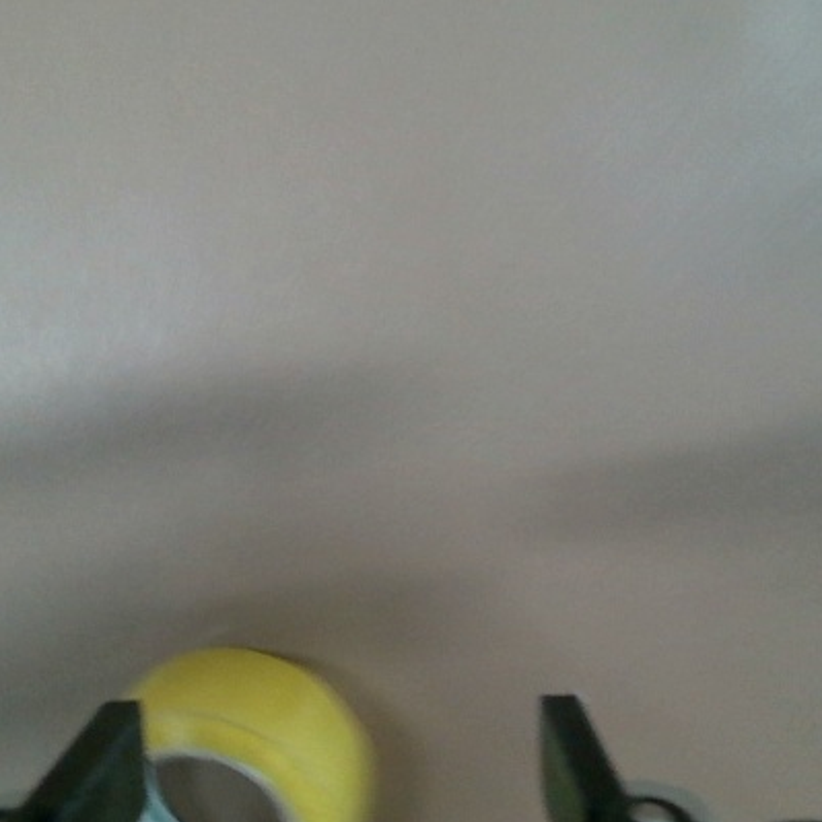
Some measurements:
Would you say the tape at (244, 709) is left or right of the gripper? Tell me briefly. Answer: Left, as far as I can tell.
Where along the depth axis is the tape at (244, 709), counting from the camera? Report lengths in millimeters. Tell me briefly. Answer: 287 mm.
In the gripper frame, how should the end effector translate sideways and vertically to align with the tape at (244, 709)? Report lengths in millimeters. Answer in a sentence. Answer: Move 44 mm to the left and 55 mm down.
